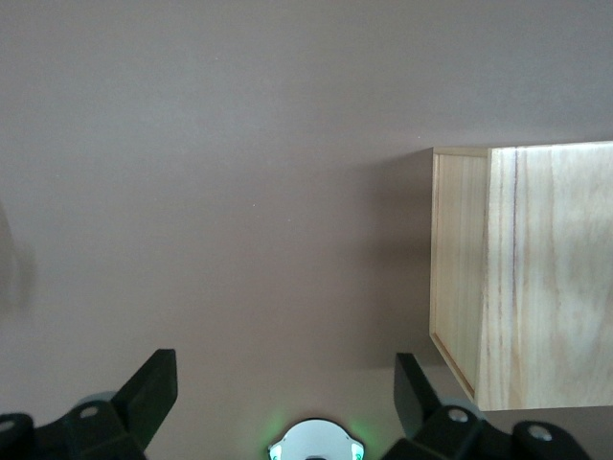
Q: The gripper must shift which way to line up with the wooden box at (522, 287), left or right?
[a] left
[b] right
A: b
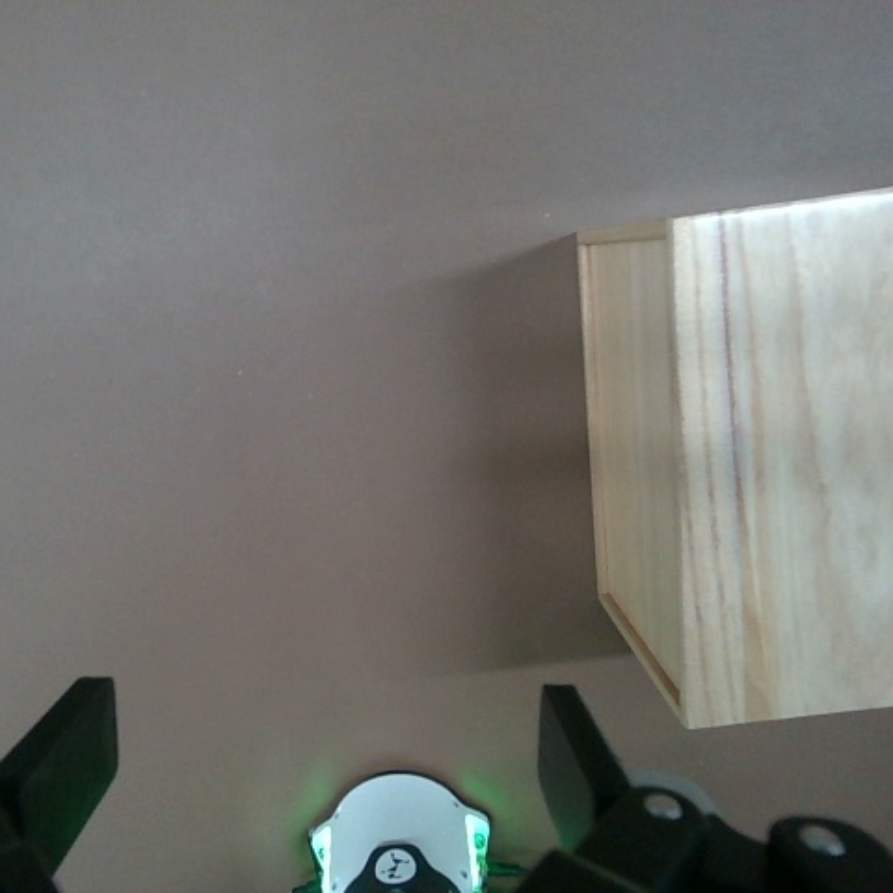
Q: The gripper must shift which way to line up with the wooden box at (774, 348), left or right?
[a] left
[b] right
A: b
